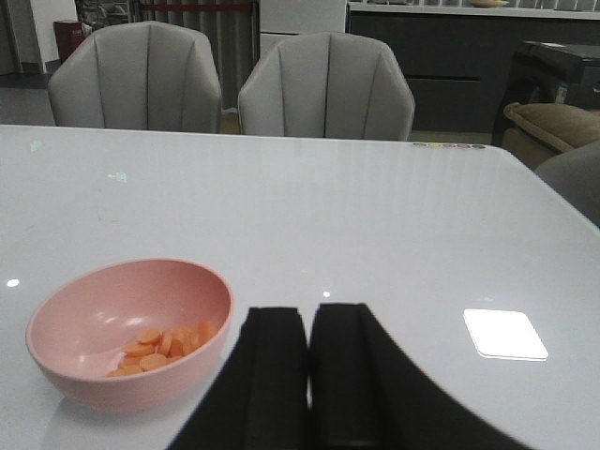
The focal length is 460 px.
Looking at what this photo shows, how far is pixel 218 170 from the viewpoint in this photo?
738 mm

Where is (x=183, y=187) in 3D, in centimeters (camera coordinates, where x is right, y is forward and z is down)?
(-16.5, 67.2, -4.0)

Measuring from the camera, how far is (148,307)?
15.07 inches

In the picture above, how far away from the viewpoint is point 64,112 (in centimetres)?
128.0

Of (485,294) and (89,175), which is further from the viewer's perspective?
(89,175)

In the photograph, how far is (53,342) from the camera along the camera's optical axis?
0.33 metres

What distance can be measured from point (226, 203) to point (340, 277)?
22.1cm

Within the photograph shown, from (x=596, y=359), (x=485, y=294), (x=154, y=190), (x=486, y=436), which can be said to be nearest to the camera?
(x=486, y=436)

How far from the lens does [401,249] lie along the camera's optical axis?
1.729 feet

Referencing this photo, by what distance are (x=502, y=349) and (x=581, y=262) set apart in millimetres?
205

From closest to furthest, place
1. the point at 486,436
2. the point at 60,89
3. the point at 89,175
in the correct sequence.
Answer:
the point at 486,436 → the point at 89,175 → the point at 60,89

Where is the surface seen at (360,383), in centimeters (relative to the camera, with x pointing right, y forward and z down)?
(1.2, 9.1, 3.3)

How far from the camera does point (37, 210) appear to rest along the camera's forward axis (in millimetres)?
589

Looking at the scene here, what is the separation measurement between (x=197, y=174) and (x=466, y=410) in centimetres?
67.1

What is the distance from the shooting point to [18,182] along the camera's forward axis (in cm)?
67.0

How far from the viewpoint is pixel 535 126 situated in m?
1.43

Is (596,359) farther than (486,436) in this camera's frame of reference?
Yes

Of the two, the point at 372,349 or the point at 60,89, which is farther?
the point at 60,89

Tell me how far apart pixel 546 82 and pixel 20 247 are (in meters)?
1.81

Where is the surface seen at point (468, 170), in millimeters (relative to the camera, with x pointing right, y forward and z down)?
(282, 765, -73)

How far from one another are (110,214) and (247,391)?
552mm

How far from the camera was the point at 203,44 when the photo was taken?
1.32 meters

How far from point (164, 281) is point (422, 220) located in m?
0.35
